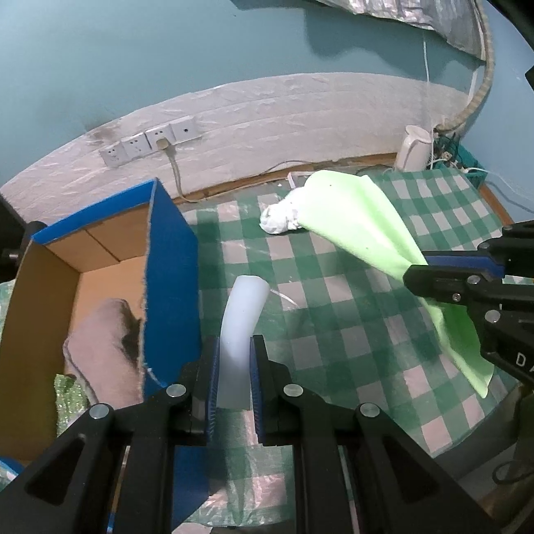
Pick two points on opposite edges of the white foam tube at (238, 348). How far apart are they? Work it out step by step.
Physical size ≈ 7.2 cm
Opposite edges: (229, 408), (250, 275)
Size in pixels = sqrt((250 - 229)^2 + (408 - 275)^2) = 135 px
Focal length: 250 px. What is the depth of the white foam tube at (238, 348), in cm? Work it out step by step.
Distance from the camera = focal length * physical size / size in pixels = 250 * 7.2 / 135 = 13.3 cm
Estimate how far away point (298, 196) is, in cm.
29.6
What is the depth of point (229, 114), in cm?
68.6
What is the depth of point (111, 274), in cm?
34.4
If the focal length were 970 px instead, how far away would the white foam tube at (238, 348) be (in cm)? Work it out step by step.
Distance from the camera = focal length * physical size / size in pixels = 970 * 7.2 / 135 = 51.7 cm
